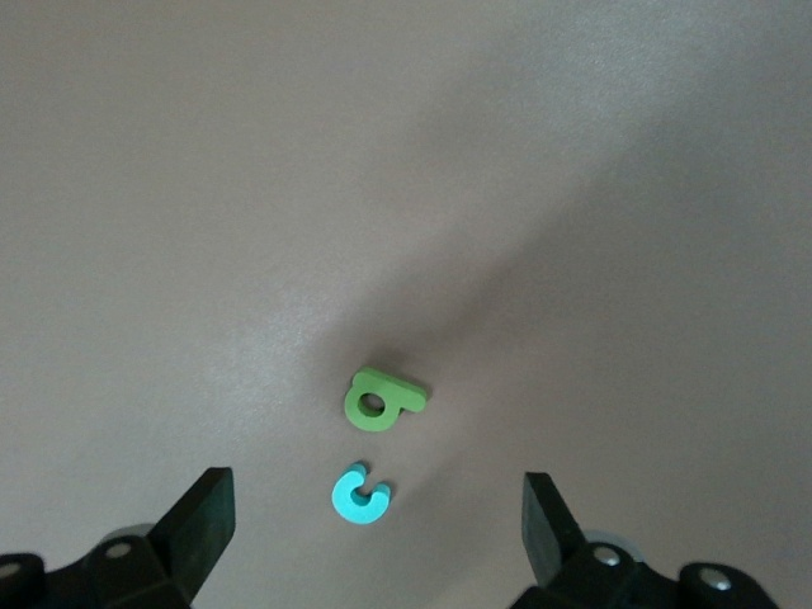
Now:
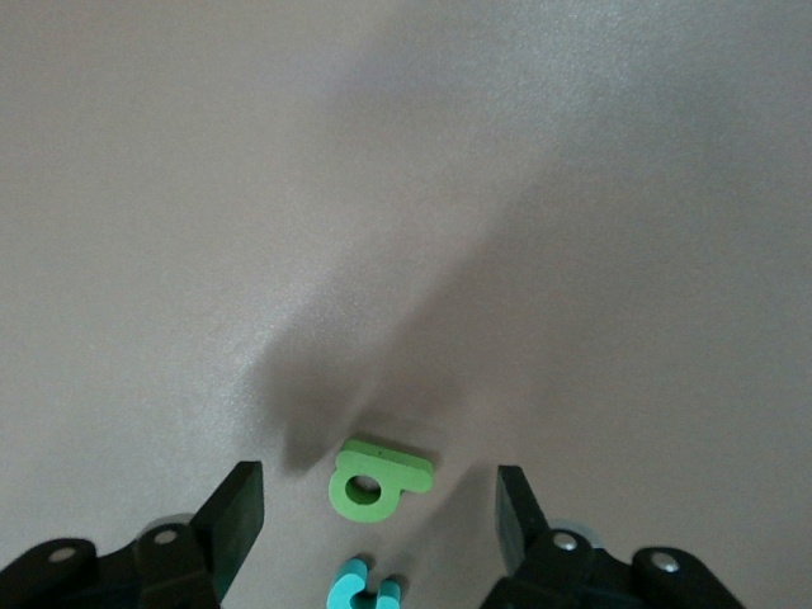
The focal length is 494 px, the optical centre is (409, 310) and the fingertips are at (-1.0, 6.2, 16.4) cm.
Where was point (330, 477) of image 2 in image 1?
[346, 393]
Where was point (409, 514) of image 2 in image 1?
[405, 427]
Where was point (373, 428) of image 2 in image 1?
[384, 358]
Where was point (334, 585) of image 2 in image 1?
[338, 481]
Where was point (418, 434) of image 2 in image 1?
[419, 367]
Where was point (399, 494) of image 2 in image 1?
[398, 410]
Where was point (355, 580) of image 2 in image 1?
[356, 477]
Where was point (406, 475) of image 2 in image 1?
[405, 396]
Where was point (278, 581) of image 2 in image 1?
[295, 475]
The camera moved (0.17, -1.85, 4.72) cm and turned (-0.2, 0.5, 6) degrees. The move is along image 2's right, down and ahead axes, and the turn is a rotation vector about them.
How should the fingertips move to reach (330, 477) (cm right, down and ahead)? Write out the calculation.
In image 1: (346, 393)
Lens distortion: small
Corrected for the turn = (346, 393) rotated by (0.2, -0.5, -6) degrees = (351, 398)
Disparity in y = 398 − 477 = -79 px
Pixels from centre = 398 − 310 = 88 px
Depth = (focal length × move down − pixels from centre × move ahead) ÷ disparity = (494 × (-1.85) − 88 × 4.72) ÷ (-79) = (-913.9 − 415.36) ÷ (-79) = -1329.26 ÷ (-79) = 16.8 cm
Right of the camera = (x − centre x) × depth ÷ focal length = (330 − 409) × 16.8 ÷ 494 = -2.7 cm
Down from the camera = (y − centre y) × depth ÷ focal length = (477 − 310) × 16.8 ÷ 494 = 5.7 cm
From the fingertips = (right, down, depth) − fingertips = (-2.7, 5.7, 16.8) − (-1.0, 6.2, 16.4) = (-1.7, -0.5, 0.4) cm
Between the fingers? yes
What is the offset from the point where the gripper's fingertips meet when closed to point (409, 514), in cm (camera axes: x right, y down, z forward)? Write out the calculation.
In image 1: (405, 427)
Lens distortion: small
Corrected for the turn = (405, 427) rotated by (0.2, -0.5, -6) degrees = (413, 425)
Disparity in y = 425 − 514 = -89 px
Pixels from centre = 425 − 310 = 115 px
Depth = (focal length × move down − pixels from centre × move ahead) ÷ disparity = (494 × (-1.85) − 115 × 4.72) ÷ (-89) = (-913.9 − 542.8) ÷ (-89) = -1456.7 ÷ (-89) = 16.4 cm
Right of the camera = (x − centre x) × depth ÷ focal length = (409 − 409) × 16.4 ÷ 494 = 0.0 cm
Down from the camera = (y − centre y) × depth ÷ focal length = (514 − 310) × 16.4 ÷ 494 = 6.8 cm
From the fingertips = (right, down, depth) − fingertips = (0.0, 6.8, 16.4) − (-1.0, 6.2, 16.4) = (1.0, 0.6, 0.0) cm
Between the fingers? yes
